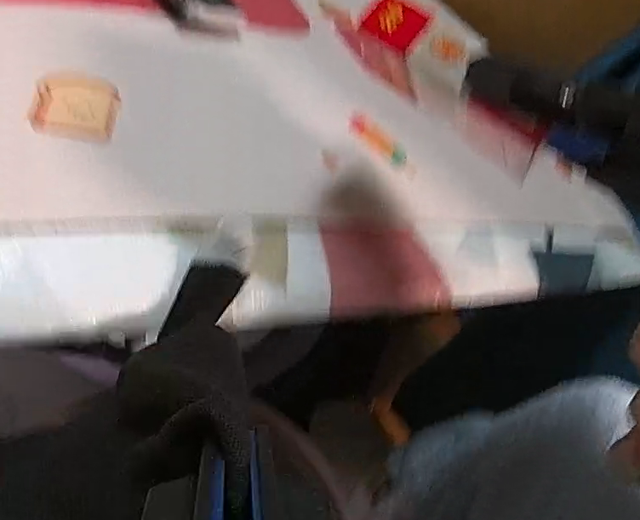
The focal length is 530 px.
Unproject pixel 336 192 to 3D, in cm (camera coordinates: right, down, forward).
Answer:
(0.9, -3.6, 28.0)

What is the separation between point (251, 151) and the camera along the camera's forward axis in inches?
10.45

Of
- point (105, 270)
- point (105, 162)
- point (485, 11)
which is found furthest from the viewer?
point (485, 11)

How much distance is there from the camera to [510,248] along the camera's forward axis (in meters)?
0.35

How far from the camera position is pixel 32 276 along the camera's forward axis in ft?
0.56

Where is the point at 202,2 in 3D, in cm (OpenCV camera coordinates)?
(-6.9, -16.7, 30.4)

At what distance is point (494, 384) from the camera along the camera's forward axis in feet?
2.33

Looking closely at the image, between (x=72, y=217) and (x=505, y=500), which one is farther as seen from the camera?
(x=505, y=500)

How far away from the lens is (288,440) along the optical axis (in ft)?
1.18

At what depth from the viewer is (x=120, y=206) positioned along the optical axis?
0.20 m

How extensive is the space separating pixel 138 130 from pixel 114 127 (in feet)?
0.04

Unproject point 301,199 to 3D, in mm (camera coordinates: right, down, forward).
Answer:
(-9, -30, 263)

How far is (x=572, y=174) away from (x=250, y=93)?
1.222 feet

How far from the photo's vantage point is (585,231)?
0.44m

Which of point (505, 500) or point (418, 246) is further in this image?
point (505, 500)

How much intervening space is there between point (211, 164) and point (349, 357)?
61.9cm

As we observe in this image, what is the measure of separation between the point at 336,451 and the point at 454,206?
0.46 m

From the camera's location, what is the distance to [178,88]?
26.9cm

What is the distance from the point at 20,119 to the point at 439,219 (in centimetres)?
23.8

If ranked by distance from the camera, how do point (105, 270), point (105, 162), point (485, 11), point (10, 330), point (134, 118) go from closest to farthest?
point (10, 330), point (105, 270), point (105, 162), point (134, 118), point (485, 11)

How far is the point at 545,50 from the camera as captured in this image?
2.492 feet

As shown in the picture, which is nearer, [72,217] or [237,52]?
[72,217]

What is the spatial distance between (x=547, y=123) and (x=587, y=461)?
0.799 ft
